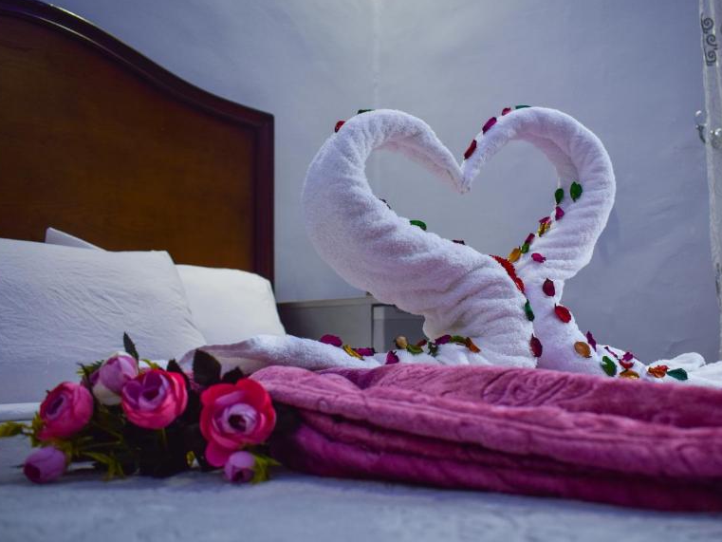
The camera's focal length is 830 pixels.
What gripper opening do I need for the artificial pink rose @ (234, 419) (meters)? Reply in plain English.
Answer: I'd put it at 0.073 metres.
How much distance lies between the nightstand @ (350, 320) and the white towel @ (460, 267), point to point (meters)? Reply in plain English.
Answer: Straight line: 1.127 metres.
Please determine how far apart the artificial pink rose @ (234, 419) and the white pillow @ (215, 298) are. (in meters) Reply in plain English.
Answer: It's about 1.067 metres.
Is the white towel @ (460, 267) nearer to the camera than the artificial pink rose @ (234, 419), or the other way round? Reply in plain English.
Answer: The artificial pink rose is in front.
